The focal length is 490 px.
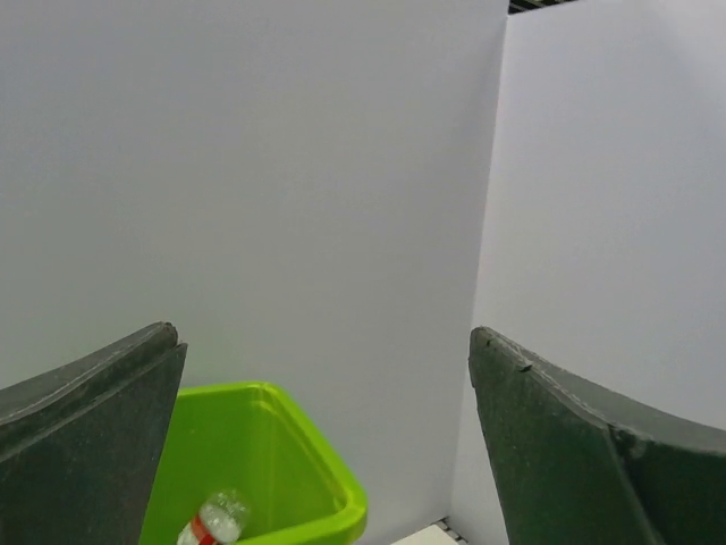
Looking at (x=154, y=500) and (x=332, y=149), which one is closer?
(x=154, y=500)

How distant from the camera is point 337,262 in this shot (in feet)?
2.366

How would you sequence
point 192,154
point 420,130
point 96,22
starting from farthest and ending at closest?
point 420,130
point 192,154
point 96,22

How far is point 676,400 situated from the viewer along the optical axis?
65.4 centimetres

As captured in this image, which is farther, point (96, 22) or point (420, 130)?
point (420, 130)

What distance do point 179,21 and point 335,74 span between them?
20.8 centimetres

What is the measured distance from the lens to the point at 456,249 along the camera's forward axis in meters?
0.861

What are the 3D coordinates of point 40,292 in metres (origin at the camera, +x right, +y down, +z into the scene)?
(-0.348, 0.021, 0.508)

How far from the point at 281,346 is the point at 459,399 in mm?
413

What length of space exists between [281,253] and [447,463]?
565 mm

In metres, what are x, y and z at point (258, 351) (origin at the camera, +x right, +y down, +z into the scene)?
(-0.146, 0.109, 0.671)

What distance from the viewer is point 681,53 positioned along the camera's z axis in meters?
0.640

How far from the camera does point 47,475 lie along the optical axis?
7.9 centimetres

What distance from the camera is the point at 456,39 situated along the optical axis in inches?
30.34

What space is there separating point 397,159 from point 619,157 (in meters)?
0.310

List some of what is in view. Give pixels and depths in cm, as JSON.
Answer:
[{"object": "bin", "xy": [314, 478], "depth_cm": 49.7}]

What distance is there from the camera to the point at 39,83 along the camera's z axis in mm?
471

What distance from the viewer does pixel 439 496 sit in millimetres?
965
